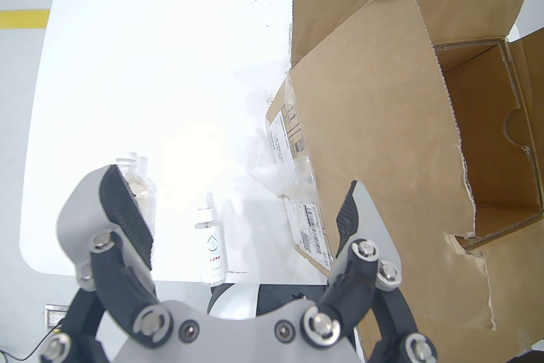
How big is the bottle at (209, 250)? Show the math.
Physical span ~ 13.7 cm
Opposite edges: (202, 195), (215, 286)
Span in pixels = sqrt((215 - 202)**2 + (286 - 195)**2) = 92 px
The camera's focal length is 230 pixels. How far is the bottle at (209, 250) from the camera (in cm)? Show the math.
Distance = focal length * physical span / span in pixels = 230 * 13.7 / 92 = 34.2 cm
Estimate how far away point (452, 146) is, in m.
0.127
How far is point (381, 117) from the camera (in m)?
0.164
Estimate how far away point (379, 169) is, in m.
0.170
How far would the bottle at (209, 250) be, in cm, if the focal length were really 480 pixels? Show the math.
Distance = focal length * physical span / span in pixels = 480 * 13.7 / 92 = 71.5 cm
